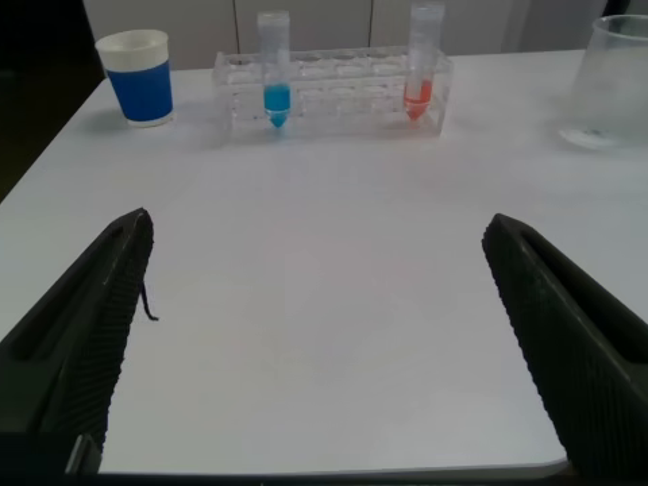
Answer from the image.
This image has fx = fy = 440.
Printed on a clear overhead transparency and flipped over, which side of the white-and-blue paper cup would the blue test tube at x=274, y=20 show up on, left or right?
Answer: left
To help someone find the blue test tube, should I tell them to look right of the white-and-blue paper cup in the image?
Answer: yes
